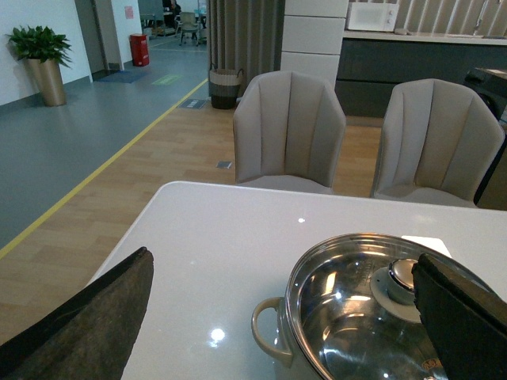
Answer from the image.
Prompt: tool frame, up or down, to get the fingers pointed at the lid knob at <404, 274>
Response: down

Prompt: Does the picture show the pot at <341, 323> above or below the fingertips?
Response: below

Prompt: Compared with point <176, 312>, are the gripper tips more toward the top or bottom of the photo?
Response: top

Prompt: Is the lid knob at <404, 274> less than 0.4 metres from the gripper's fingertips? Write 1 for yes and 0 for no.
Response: 1

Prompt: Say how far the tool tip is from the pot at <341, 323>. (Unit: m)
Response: 0.382 metres

